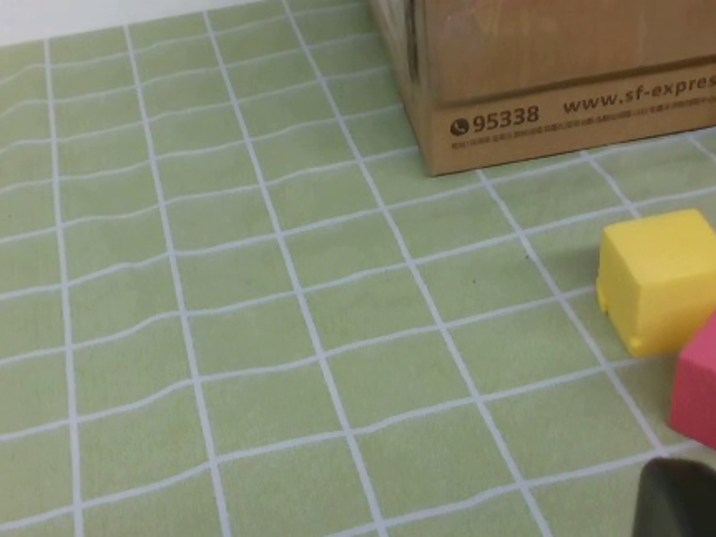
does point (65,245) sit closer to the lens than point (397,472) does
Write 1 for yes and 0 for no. 0
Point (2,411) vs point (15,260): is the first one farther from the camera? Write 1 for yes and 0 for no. 0
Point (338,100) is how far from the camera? 53.9 cm.
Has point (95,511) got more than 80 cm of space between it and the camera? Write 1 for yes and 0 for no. 0
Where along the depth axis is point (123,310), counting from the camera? 42.1 cm.
